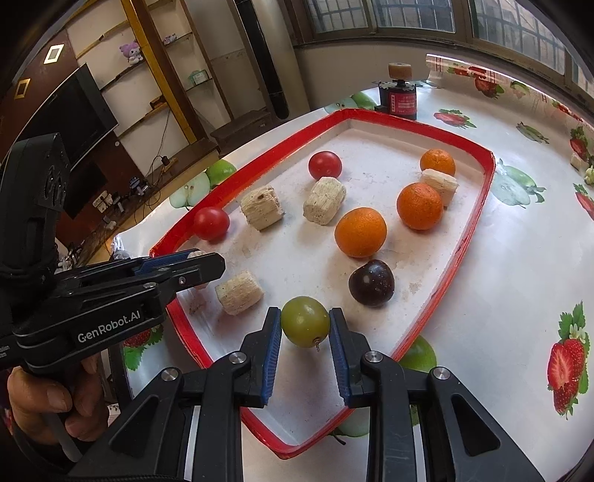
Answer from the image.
1. How wide is the dark plum seen at <371, 283> from the gripper's point of view? Give it in m. Roughly is fine.
0.03 m.
2. From this vantage point, how far off is the green fruit seen at <305, 321>? Give it in m. Roughly is fine.
0.11 m.
3. Give me the range from the camera to the dark plum seen at <371, 283>. Give it in m. Roughly is fine.
0.12 m.
